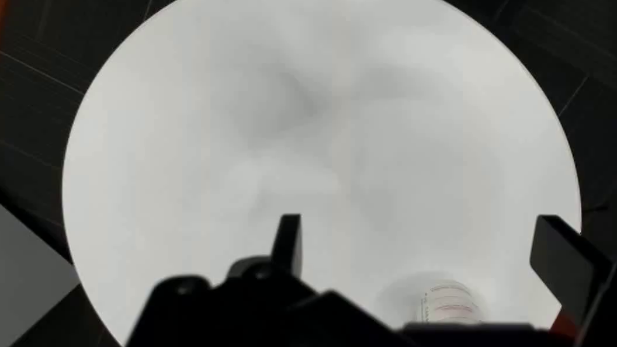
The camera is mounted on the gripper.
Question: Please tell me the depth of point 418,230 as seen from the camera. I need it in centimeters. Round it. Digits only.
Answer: 48

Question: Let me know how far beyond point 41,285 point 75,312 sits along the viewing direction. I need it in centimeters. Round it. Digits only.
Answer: 21

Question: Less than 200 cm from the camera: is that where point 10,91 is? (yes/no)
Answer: Yes

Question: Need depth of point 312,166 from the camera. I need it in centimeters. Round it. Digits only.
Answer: 47

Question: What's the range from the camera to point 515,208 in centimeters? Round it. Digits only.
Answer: 46

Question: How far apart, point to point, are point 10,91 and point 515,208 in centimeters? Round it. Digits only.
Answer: 137

